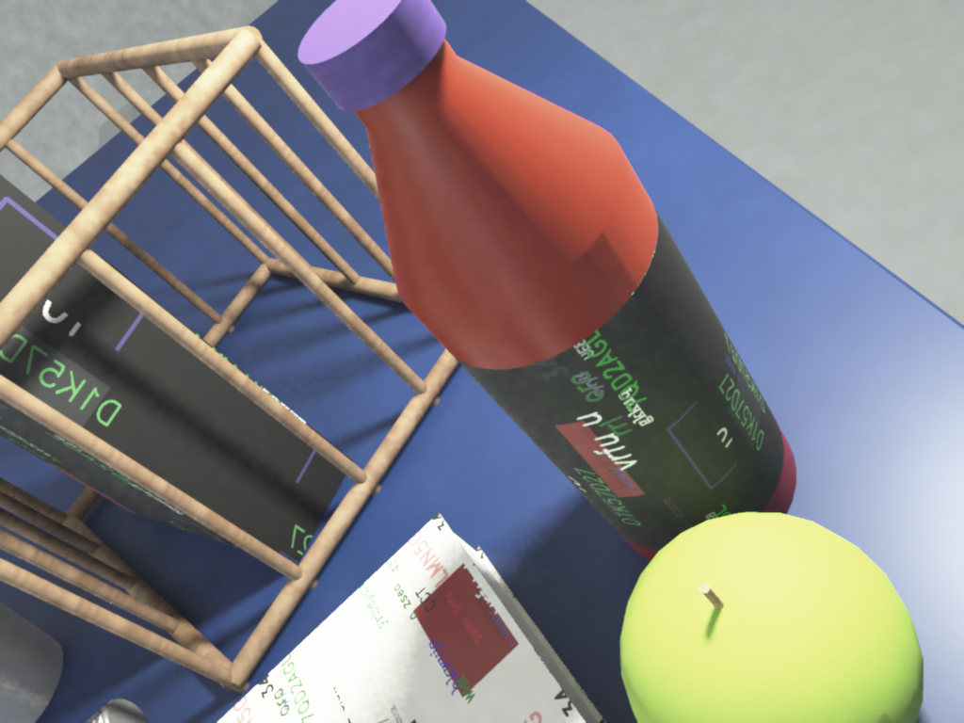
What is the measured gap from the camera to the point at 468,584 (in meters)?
0.31

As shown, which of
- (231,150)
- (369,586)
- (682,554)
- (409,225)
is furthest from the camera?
(231,150)

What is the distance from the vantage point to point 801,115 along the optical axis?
181.9 centimetres

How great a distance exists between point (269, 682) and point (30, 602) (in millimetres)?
259

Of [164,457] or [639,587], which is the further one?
[164,457]

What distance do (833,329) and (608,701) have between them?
15.8cm

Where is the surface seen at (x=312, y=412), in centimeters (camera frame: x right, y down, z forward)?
(-9.2, 2.8, 47.0)

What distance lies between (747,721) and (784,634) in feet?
0.07

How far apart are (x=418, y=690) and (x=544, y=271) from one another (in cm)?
16.6

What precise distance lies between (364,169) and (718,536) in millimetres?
219

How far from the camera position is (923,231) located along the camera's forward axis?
1.49 m

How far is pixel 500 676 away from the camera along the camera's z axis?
0.911 feet

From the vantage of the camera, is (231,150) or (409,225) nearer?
(409,225)

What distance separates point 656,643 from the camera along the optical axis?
0.711ft

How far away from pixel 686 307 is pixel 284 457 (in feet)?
0.75

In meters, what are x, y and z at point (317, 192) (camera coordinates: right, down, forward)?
(-0.079, -0.081, 0.414)

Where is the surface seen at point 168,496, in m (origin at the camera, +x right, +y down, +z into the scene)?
(-0.121, 0.052, 0.334)

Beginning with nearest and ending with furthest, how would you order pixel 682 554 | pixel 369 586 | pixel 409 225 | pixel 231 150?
pixel 409 225, pixel 682 554, pixel 369 586, pixel 231 150

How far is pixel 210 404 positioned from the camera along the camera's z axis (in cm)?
36.5

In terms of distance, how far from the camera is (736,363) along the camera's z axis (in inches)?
10.20

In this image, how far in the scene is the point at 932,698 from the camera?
0.778 feet

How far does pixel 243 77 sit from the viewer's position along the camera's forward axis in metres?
0.87

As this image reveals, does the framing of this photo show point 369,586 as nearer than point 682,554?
No
